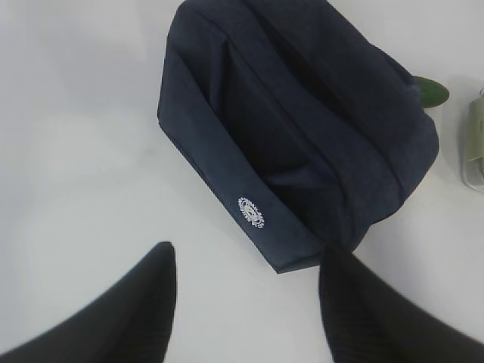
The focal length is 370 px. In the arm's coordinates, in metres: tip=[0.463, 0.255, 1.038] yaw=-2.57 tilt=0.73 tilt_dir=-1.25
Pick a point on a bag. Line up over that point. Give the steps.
Bag: pixel (302, 128)
Spot straight below the gripper: (187, 287)
Offset right in the image ≈ 0.052 m
Offset up in the image ≈ 0.090 m
Image right, in the arm's axes = (cos(yaw), sin(yaw)) = (cos(-2.57), sin(-2.57)) = (-0.841, -0.541)
Image up, in the arm's axes = (-sin(yaw), cos(yaw)) = (0.541, -0.841)
Move = offset right × image right + offset up × image up = 0.052 × (-0.841, -0.541) + 0.090 × (0.541, -0.841) = (0.005, -0.104) m
Goal = tip + move = (0.463, 0.255) + (0.005, -0.104) = (0.468, 0.151) m
Distance to move = √(0.005² + (-0.104)²) = 0.104 m
Lined up before the move (within 0.02 m)? 0.104 ≥ 0.02, so no
